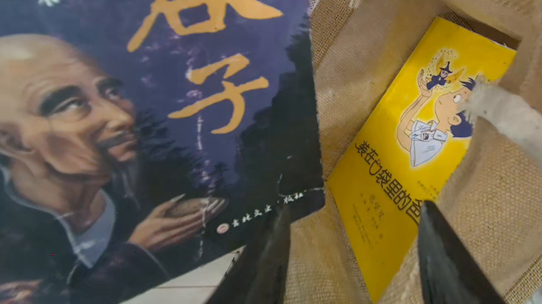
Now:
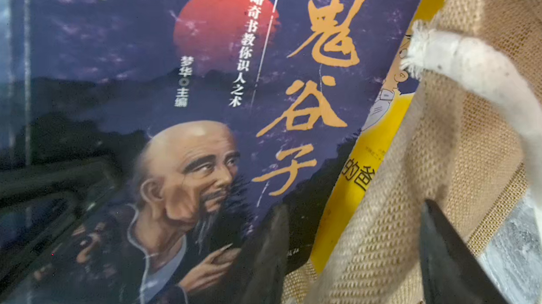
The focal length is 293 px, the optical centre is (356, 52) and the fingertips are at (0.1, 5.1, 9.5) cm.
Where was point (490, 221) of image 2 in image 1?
[538, 270]
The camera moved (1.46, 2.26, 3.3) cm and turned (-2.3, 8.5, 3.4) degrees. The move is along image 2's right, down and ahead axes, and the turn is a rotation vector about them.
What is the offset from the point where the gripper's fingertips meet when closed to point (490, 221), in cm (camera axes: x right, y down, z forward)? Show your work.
Same point in image 1: (538, 270)
Lens distortion: small
Without the rotation = (538, 270) rotated by (2.3, -8.5, -3.4) degrees = (489, 228)
Parallax in y = 228 - 221 = 7 px, too small to triangulate
Estimated depth ~ 25.0 cm
Right of the camera ~ 11.5 cm
Down from the camera ~ 13.5 cm
From the fingertips = (right, down, depth) - fingertips = (11.5, 13.5, 25.0) - (0.1, 5.1, 9.5) = (11.4, 8.4, 15.5) cm
Would the fingertips close on that exact spot? no
